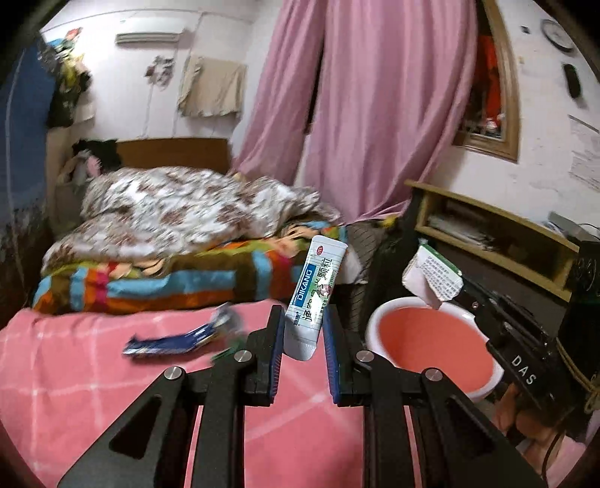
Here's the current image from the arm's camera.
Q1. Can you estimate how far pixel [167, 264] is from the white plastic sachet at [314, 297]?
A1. 567 millimetres

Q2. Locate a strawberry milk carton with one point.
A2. I can't spot any strawberry milk carton.

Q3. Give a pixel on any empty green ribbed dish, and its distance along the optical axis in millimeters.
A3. I can't find the empty green ribbed dish in this picture.

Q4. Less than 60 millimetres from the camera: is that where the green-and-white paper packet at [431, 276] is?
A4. no

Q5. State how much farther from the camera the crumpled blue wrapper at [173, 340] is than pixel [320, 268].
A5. 87 millimetres

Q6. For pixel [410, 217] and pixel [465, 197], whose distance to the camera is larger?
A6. pixel [410, 217]

